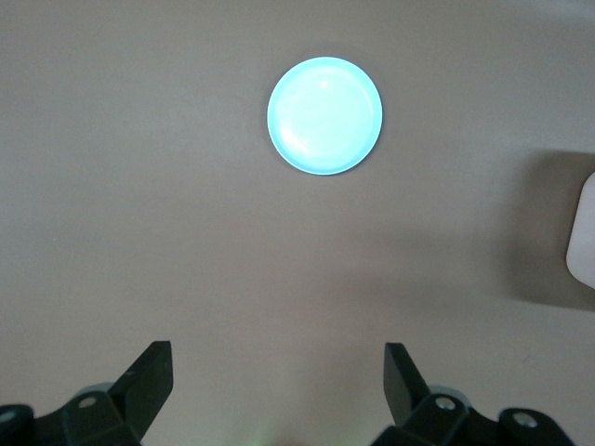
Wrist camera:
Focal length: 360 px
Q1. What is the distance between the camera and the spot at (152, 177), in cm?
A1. 63.4 cm

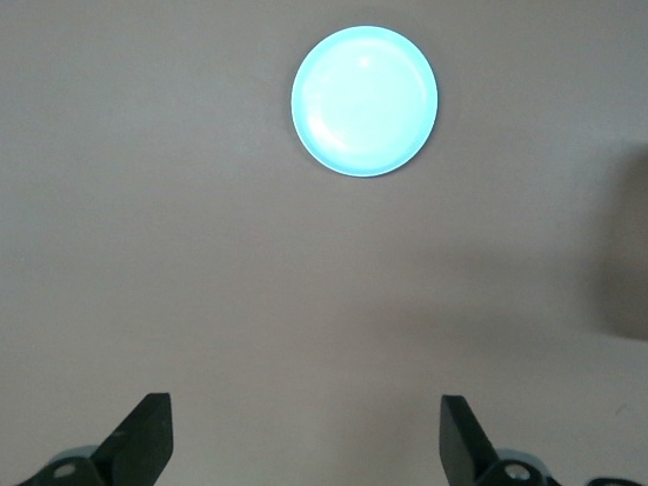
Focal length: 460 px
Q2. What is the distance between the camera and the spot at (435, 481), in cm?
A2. 66.0 cm

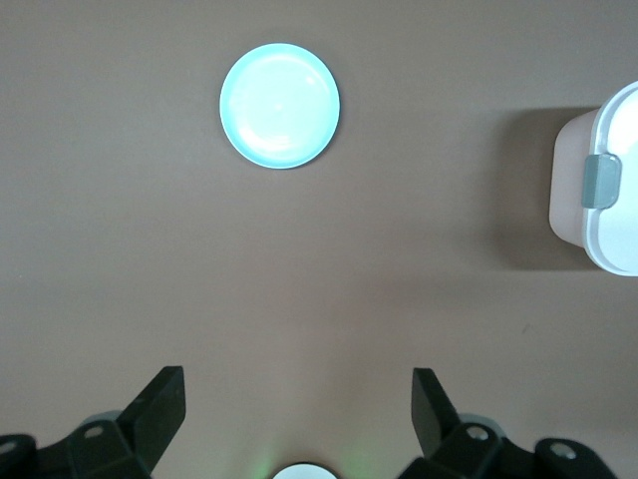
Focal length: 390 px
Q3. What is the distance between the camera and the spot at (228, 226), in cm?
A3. 64.4 cm

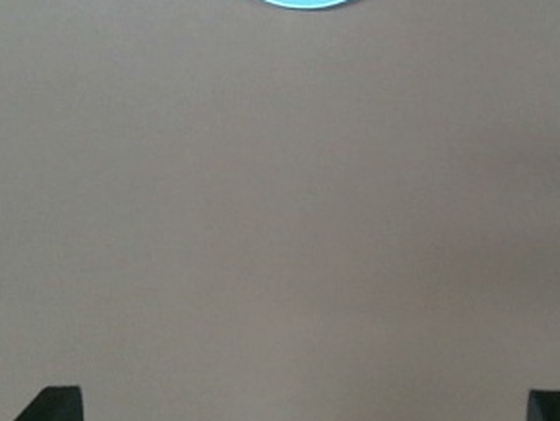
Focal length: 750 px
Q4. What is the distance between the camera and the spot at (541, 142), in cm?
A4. 62.6 cm

